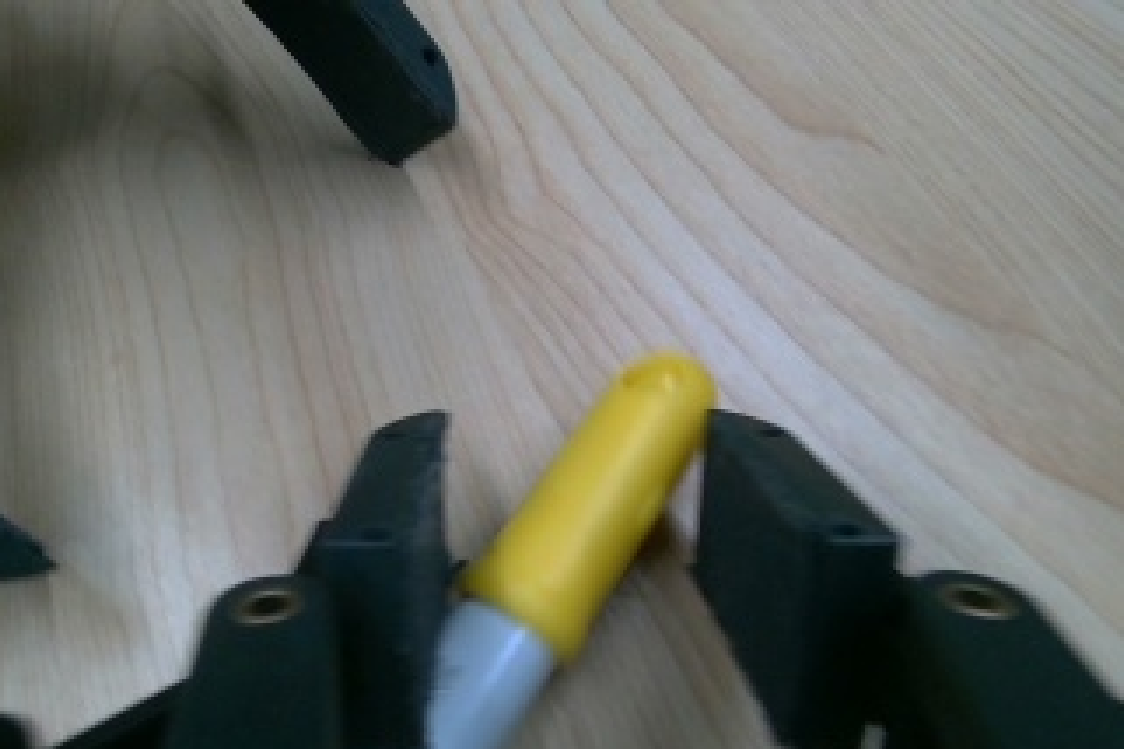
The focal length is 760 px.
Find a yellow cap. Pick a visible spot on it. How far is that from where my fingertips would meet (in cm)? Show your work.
Where the fingertips would meet: pixel (569, 479), depth ≈ 11.2 cm
Yellow cap: pixel (551, 568), depth ≈ 8.3 cm
Ahead = object depth − fingertip depth = 8.3 − 11.2 = -2.9 cm
Right of the fingertips ≈ -0.4 cm
Down from the fingertips ≈ 0.8 cm
Distance = √(ahead² + right² + down²) = √((-2.9)² + (-0.4)² + 0.8²) = 3.0 cm
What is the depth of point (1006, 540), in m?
0.110
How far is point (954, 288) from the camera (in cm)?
13.2
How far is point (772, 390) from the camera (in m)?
0.123
